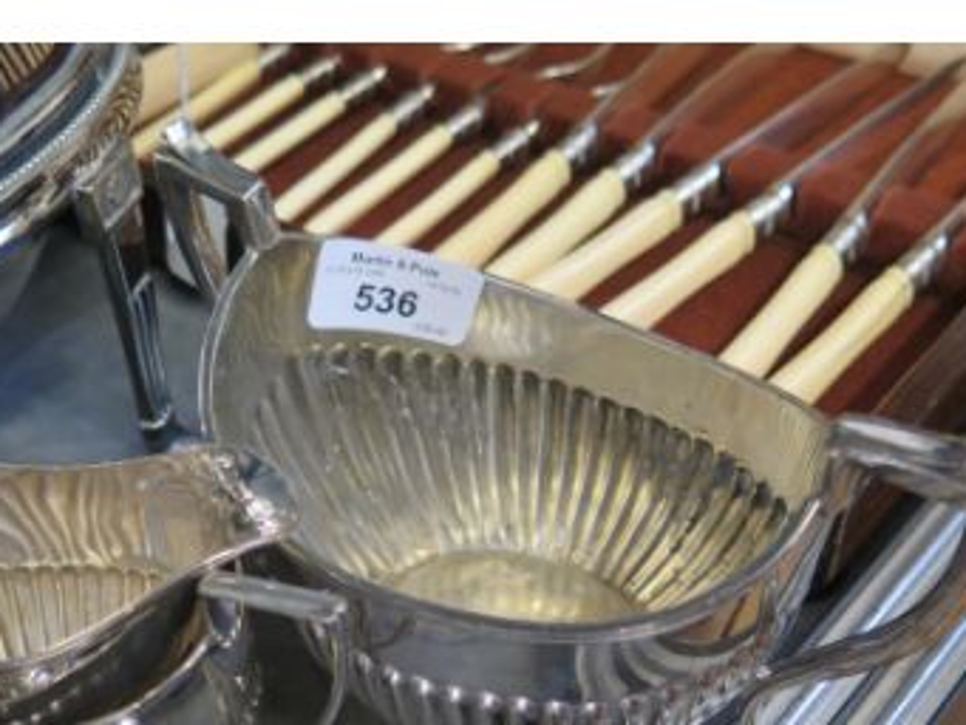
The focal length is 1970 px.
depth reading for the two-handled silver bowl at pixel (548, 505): 48.7cm
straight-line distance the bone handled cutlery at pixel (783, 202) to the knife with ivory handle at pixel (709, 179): 2.2cm
